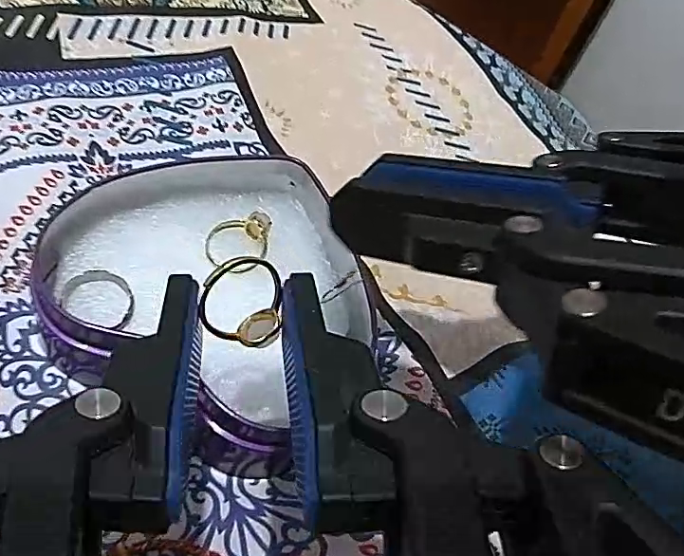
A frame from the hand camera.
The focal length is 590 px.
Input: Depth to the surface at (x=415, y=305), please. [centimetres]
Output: The camera is separated from the surface at (x=415, y=305) by 21.7 centimetres.
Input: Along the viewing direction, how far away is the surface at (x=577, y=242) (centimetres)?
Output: The surface at (x=577, y=242) appears at a camera distance of 10.3 centimetres.
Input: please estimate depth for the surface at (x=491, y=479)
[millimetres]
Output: The distance from the camera to the surface at (x=491, y=479) is 78 millimetres.
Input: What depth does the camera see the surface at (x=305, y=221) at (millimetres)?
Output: The distance between the lens and the surface at (x=305, y=221) is 195 millimetres.
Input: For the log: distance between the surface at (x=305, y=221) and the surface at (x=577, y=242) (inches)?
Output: The Euclidean distance from the surface at (x=305, y=221) to the surface at (x=577, y=242) measures 4.3 inches.
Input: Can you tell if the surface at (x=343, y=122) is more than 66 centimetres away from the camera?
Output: no
